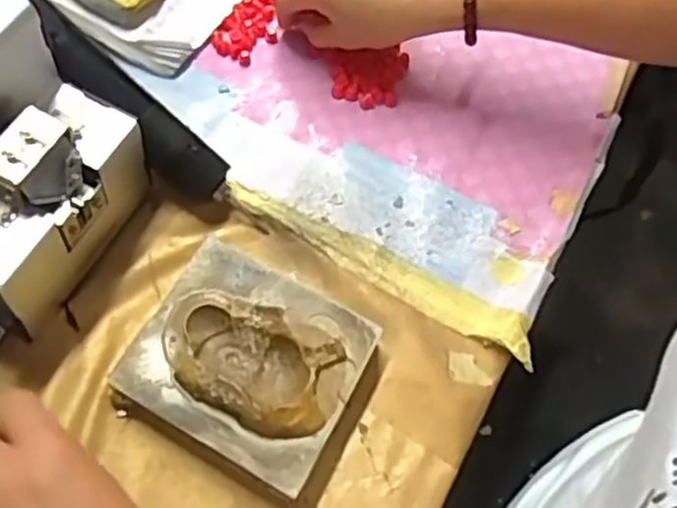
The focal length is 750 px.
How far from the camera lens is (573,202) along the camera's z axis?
0.508 meters

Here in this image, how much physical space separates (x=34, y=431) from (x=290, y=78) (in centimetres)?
31.2

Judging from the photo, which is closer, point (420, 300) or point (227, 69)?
point (420, 300)

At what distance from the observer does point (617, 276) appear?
1.371 metres

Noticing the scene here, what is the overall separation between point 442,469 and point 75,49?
0.325 metres

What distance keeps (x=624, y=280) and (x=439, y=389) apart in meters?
1.018

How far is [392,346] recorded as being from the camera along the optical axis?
1.466 ft

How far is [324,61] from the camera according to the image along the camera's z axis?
21.07 inches

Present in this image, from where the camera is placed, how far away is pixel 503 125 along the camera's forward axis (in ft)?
1.773

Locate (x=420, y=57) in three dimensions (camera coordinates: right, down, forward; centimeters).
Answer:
(6.1, -14.7, 56.0)

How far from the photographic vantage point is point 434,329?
45.9cm

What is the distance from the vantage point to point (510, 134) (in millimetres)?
536

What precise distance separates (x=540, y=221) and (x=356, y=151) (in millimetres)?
126

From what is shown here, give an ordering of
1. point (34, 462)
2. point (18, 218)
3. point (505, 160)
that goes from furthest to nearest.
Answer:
point (505, 160), point (18, 218), point (34, 462)

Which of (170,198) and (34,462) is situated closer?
(34,462)

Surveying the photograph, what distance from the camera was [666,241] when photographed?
139.1 cm

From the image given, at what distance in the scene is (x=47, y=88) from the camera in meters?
0.409

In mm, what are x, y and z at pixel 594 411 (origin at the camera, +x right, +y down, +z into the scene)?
(395, 240, 1264)

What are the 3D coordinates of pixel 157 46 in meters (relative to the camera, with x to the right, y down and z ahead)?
(-0.131, -0.151, 0.523)

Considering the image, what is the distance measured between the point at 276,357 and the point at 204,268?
6.7cm

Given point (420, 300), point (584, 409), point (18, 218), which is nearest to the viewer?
point (18, 218)

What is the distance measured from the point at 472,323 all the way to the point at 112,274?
0.721ft

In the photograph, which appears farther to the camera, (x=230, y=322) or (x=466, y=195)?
(x=466, y=195)
